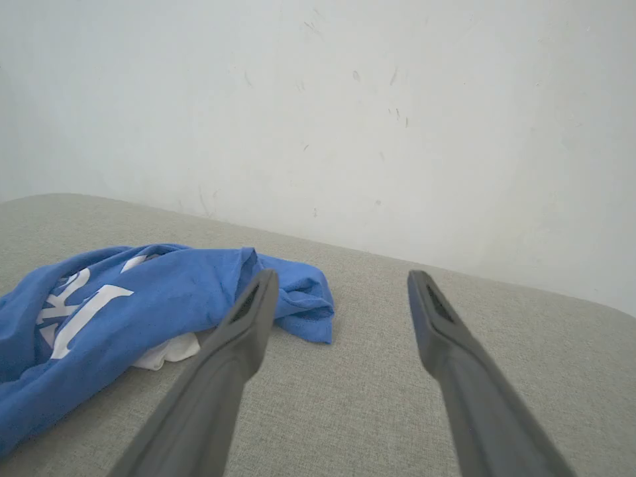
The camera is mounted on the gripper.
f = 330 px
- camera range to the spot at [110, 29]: 65.4cm
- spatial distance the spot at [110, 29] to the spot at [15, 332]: 68.0cm
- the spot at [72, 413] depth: 23.5cm
